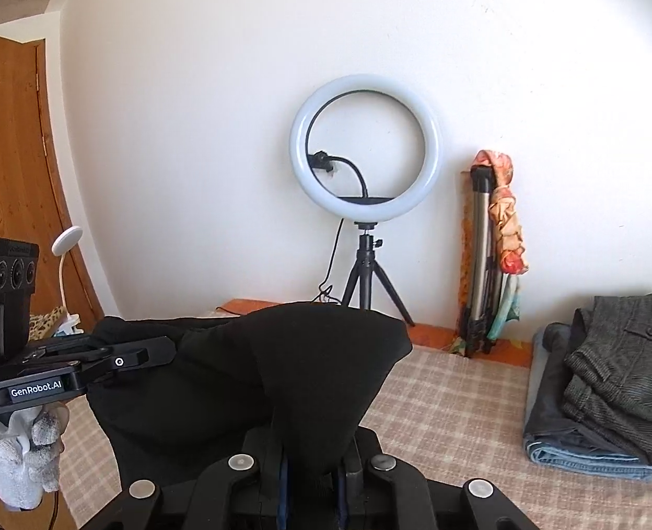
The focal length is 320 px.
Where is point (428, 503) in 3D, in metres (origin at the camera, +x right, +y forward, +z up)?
(0.024, 0.054, -0.051)

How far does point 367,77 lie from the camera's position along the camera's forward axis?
45.6cm

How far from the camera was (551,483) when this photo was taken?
23.1cm

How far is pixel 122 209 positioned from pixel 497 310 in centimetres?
133.5

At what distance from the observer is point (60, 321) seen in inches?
28.08

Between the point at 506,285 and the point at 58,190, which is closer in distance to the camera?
the point at 506,285

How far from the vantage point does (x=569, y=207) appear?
0.39 meters

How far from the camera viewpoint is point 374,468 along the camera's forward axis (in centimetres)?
6.9

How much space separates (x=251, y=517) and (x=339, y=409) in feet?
0.12

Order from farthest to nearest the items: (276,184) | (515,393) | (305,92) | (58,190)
(58,190) > (276,184) > (305,92) > (515,393)

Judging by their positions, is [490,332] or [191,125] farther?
[191,125]

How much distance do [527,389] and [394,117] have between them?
18.70 inches

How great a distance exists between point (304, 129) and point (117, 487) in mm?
623

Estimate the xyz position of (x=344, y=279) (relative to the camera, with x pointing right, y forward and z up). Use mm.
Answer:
(38, 677, -31)

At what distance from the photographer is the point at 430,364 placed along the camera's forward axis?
1.576 ft

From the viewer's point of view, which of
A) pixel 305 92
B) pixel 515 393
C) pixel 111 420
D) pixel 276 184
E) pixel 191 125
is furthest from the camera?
pixel 191 125

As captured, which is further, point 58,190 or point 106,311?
point 106,311

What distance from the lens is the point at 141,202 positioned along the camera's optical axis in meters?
1.02

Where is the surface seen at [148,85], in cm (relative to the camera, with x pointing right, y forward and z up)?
(-53.1, 78.1, 59.0)

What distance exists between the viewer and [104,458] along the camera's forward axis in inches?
13.46

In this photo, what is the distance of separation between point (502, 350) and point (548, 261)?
17.5 centimetres

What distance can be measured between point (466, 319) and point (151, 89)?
3.375ft

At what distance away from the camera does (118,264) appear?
1.37 m
